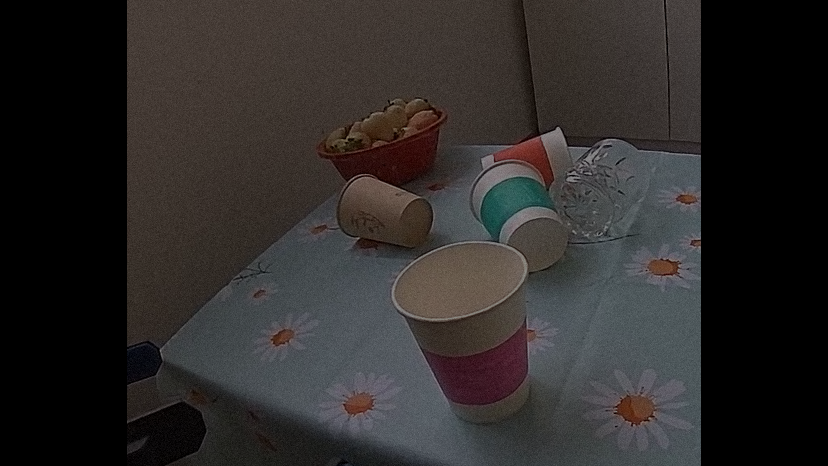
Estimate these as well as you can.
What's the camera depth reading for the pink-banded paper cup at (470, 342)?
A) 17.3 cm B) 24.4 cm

B)

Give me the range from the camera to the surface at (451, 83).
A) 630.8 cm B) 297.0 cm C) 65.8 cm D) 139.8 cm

D)

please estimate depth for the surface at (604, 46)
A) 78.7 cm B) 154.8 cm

B)

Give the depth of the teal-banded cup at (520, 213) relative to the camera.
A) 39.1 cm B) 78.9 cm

A)

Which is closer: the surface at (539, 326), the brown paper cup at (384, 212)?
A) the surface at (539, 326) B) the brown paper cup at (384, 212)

A)

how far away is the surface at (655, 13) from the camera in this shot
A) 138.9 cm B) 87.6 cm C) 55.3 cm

A)

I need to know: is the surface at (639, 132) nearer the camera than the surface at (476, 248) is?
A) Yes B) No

B)

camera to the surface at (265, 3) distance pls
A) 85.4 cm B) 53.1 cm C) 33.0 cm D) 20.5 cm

A)

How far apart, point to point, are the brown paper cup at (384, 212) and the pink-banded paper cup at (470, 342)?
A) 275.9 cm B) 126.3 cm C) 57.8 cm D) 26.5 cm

D)

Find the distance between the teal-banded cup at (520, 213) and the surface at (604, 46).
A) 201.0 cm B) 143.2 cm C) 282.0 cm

B)

